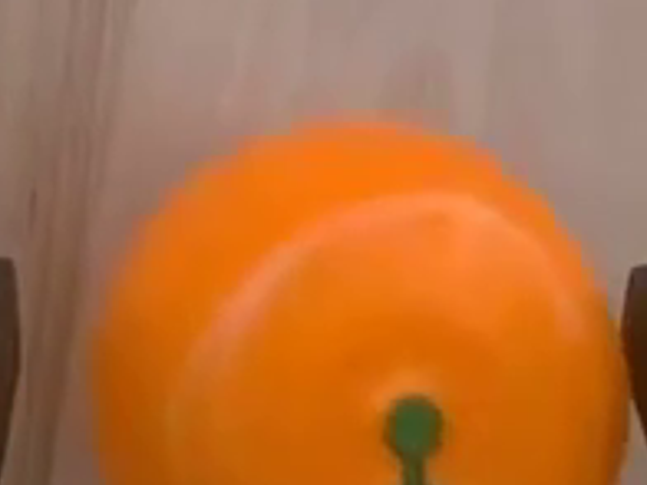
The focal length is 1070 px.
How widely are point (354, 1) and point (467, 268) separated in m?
0.054

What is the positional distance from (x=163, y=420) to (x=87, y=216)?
41 mm

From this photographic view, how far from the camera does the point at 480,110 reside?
137mm

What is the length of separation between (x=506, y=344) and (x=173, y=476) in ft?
0.099

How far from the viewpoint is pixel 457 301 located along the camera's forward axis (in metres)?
0.089

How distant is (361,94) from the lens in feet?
0.437

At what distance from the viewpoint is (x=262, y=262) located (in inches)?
3.53

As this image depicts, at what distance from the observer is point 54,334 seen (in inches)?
4.96

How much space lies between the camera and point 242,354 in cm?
8.9

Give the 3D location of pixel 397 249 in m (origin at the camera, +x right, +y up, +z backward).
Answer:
(0.006, 0.000, -0.089)

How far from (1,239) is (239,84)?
34 mm

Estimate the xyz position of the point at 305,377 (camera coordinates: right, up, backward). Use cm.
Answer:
(-0.2, -1.1, -8.9)

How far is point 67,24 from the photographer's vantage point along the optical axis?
0.125 metres

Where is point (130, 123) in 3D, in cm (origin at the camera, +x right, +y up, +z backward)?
(-2.4, 1.4, -12.7)

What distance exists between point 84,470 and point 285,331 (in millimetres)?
50

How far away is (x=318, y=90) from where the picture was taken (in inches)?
5.19

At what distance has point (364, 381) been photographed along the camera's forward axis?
8.9 centimetres
